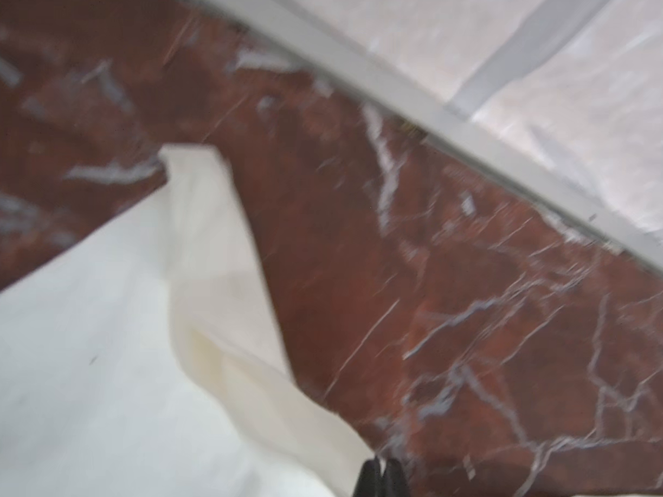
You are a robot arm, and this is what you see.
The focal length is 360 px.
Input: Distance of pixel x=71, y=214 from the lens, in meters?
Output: 0.16
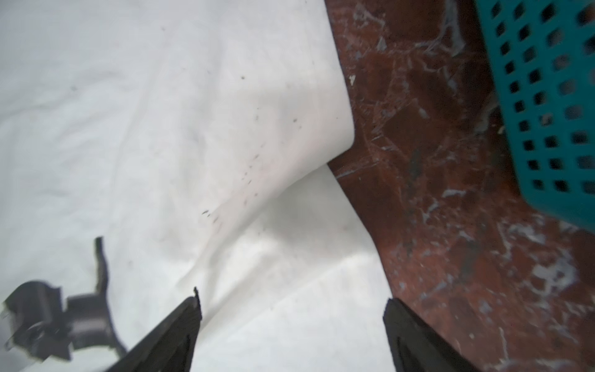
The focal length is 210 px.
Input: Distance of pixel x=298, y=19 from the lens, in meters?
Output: 0.15
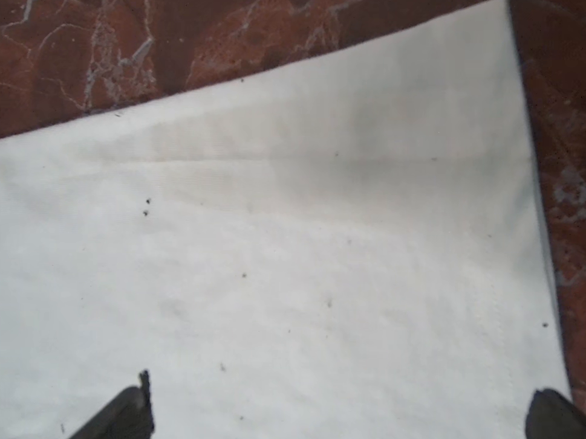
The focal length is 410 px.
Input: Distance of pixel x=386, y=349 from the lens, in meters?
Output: 0.14
